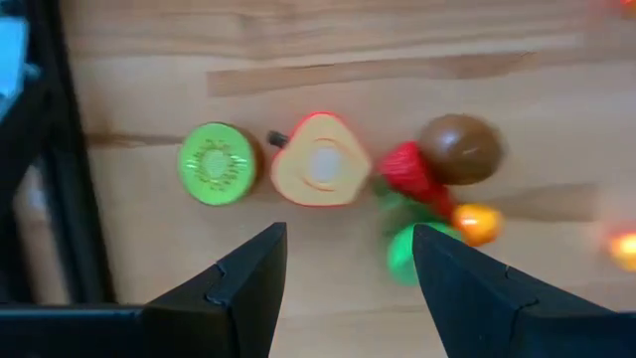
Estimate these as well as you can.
Lining my fingers up with the green kiwi slice at column 217, row 153 takes a sideways move of 7 cm left.
Measured from the fingertips, the red-rimmed cream slice at column 321, row 165 is 9 cm away.
The green kiwi slice at column 217, row 153 lies at roughly 18 cm from the camera.
